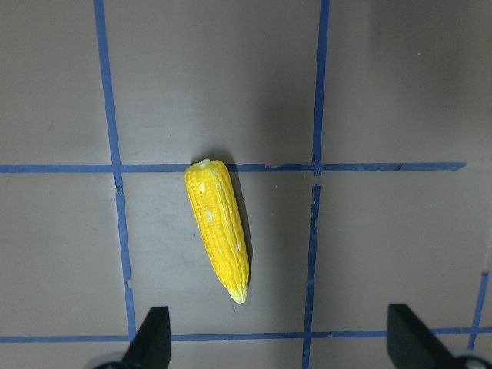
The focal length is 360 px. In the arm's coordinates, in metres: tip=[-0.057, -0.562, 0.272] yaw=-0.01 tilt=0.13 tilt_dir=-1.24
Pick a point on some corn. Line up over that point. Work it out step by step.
Corn: at (207, 178)
Spot straight below the gripper: (250, 181)
Error right in the image ≈ -0.046 m
Error up in the image ≈ 0.015 m
Image right, in the arm's axes = (cos(yaw), sin(yaw)) = (cos(-0.01), sin(-0.01)) = (1.000, -0.010)
Image up, in the arm's axes = (-sin(yaw), cos(yaw)) = (0.010, 1.000)
Move = error right * image right + error up * image up = -0.046 * (1.000, -0.010) + 0.015 * (0.010, 1.000) = (-0.046, 0.015) m
New position = tip + move = (-0.057, -0.562) + (-0.046, 0.015) = (-0.103, -0.547) m
Distance to move = sqrt((-0.046)^2 + 0.015^2) = 0.048 m
Lined up to begin with (within 0.02 m)? 0.048 >= 0.02, so no
